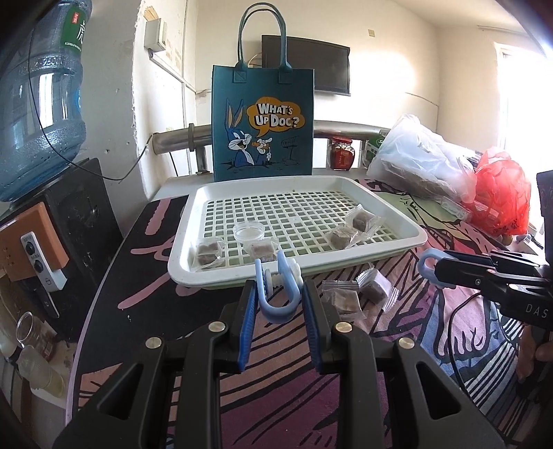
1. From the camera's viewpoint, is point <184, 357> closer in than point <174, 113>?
yes
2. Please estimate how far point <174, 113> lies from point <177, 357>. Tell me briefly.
The distance of point <174, 113> from point <177, 357> is about 0.894 meters.
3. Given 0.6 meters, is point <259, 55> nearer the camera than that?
no
